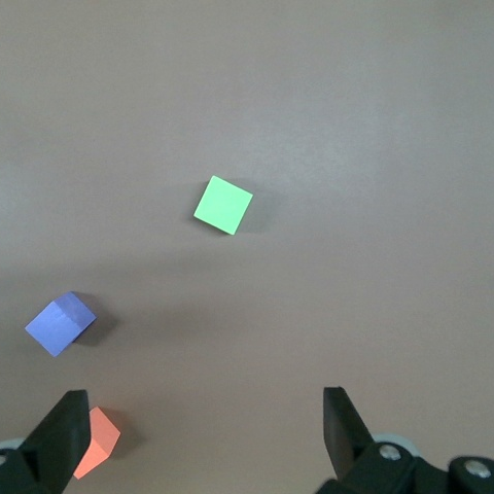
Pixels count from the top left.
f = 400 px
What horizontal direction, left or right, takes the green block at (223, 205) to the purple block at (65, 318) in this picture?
left

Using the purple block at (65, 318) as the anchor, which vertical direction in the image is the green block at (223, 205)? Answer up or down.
up

